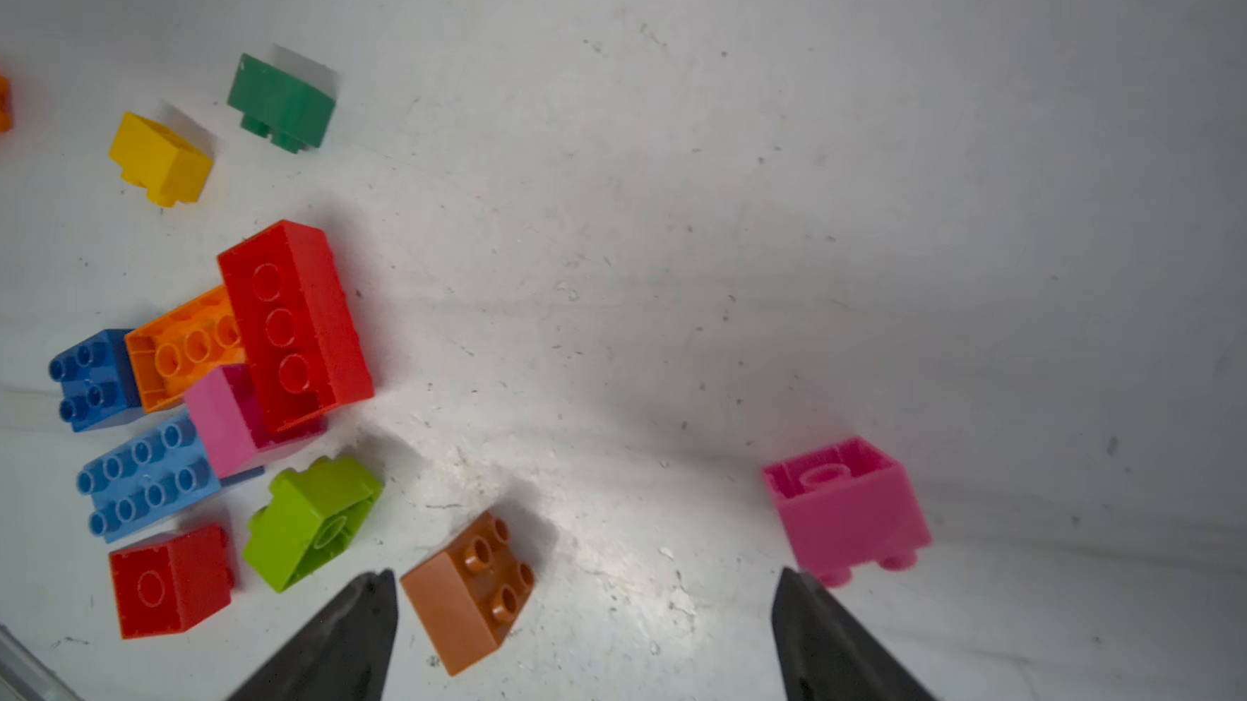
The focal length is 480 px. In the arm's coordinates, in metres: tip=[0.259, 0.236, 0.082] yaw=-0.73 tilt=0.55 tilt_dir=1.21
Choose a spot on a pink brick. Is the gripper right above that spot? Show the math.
Pink brick: pixel (844, 498)
Going straight down, the gripper lands at: (630, 500)
Gap right in the picture ~ 0.057 m
Gap up in the picture ~ 0.013 m
Picture right, in the arm's axes = (cos(yaw), sin(yaw)) = (cos(-0.73), sin(-0.73)) = (0.745, -0.667)
Picture up, in the arm's axes = (-sin(yaw), cos(yaw)) = (0.667, 0.745)
Move = gap right * picture right + gap up * picture up = 0.057 * (0.745, -0.667) + 0.013 * (0.667, 0.745) = (0.051, -0.028) m
Target = tip + move = (0.259, 0.236) + (0.051, -0.028) = (0.310, 0.208) m
Distance to move = sqrt(0.051**2 + (-0.028)**2) = 0.058 m
Lined up (within 0.02 m)? 0.058 >= 0.02, so no
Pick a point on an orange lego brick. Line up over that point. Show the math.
Orange lego brick: pixel (468, 589)
Going straight down, the gripper lands at: (630, 500)
Gap right in the picture ~ -0.044 m
Gap up in the picture ~ -0.019 m
Picture right, in the arm's axes = (cos(yaw), sin(yaw)) = (cos(-0.73), sin(-0.73)) = (0.745, -0.667)
Picture up, in the arm's axes = (-sin(yaw), cos(yaw)) = (0.667, 0.745)
Move = gap right * picture right + gap up * picture up = -0.044 * (0.745, -0.667) + (-0.019) * (0.667, 0.745) = (-0.045, 0.015) m
Target = tip + move = (0.259, 0.236) + (-0.045, 0.015) = (0.214, 0.251) m
Distance to move = sqrt((-0.045)**2 + 0.015**2) = 0.047 m
Lined up before moving (within 0.02 m)? 0.047 >= 0.02, so no
